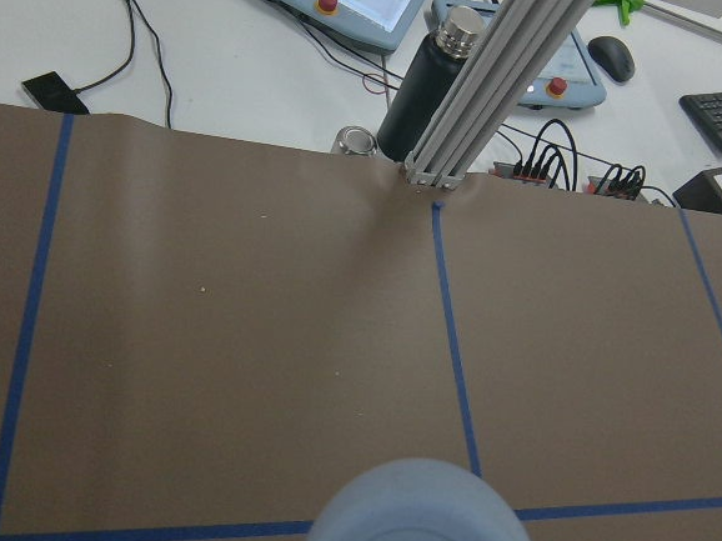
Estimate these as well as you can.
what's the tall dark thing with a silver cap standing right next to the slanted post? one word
bottle
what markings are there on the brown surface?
blue straight lines
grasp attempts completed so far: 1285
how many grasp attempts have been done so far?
1285 grasp attempts have been done so far.
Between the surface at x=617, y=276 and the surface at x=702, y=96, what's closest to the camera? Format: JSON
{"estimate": "surface at x=617, y=276"}
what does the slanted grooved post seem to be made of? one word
metal
